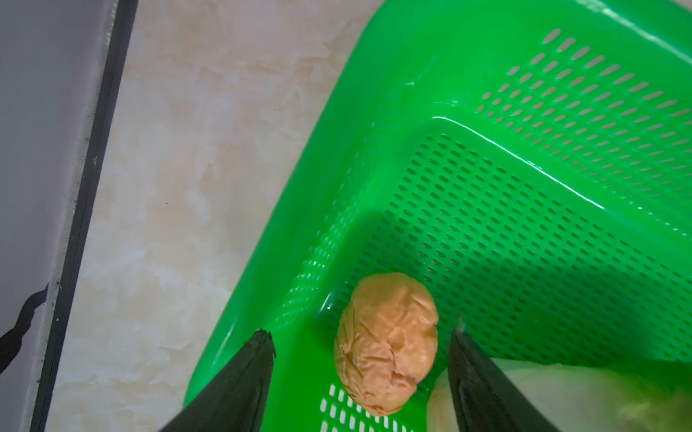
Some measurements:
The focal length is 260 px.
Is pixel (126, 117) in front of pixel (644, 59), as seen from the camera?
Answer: No
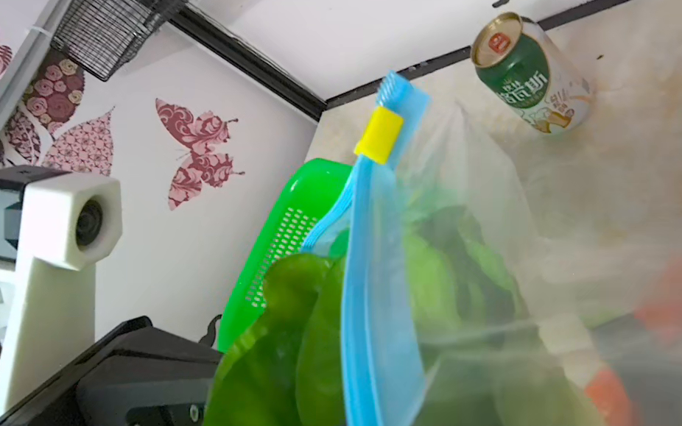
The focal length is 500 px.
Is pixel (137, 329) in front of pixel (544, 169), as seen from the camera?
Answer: Yes
